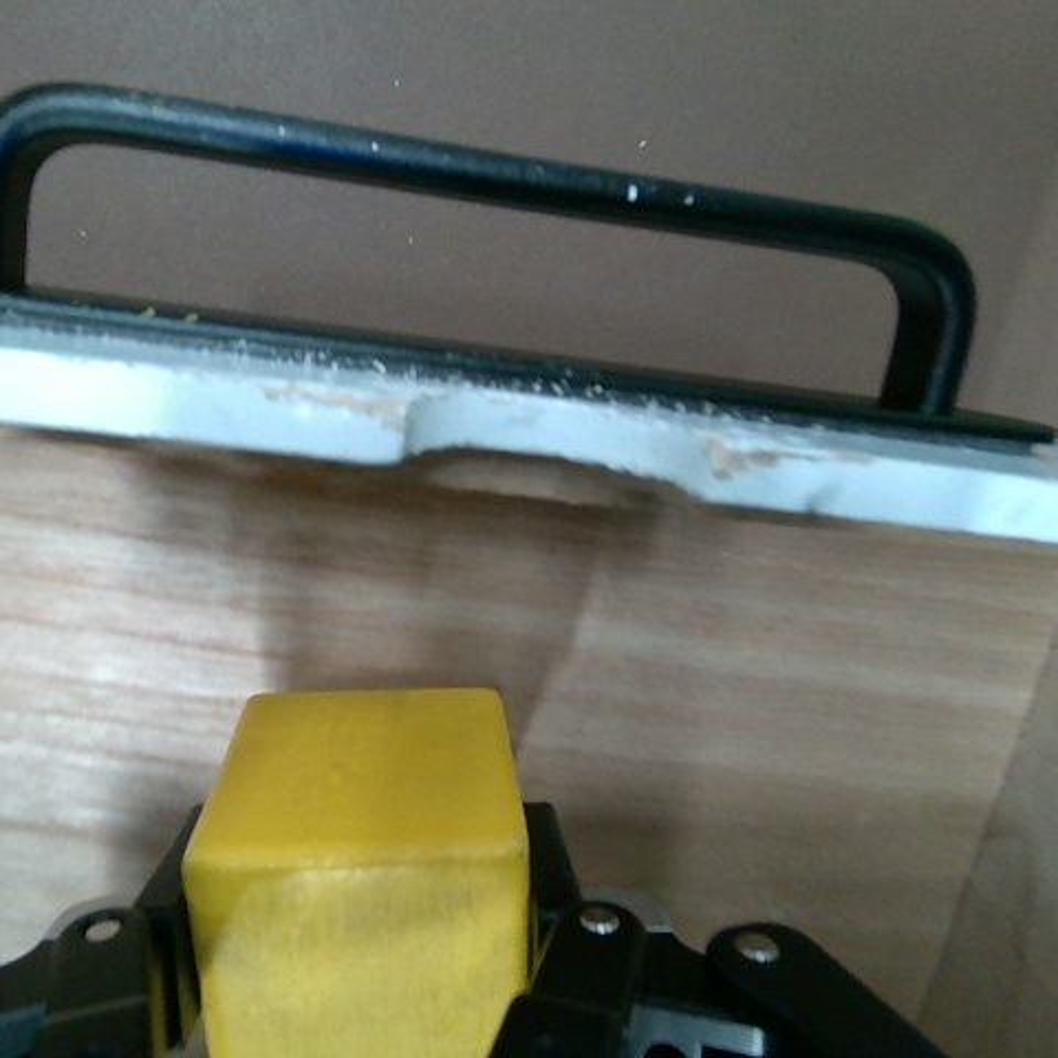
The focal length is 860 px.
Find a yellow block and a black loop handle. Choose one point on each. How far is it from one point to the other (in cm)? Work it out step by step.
Yellow block: pixel (358, 854), depth ≈ 11.9 cm
Black loop handle: pixel (29, 126), depth ≈ 11.7 cm
Difference in the image plane ≈ 11.1 cm
Depth difference = 11.9 - 11.7 = 0.2 cm
Total distance = √(difference in the image plane² + depth difference²) = √(11.1² + 0.2²) = 11.1 cm
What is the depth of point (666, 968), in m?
0.111
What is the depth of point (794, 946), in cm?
10.5
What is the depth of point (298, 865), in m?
0.118
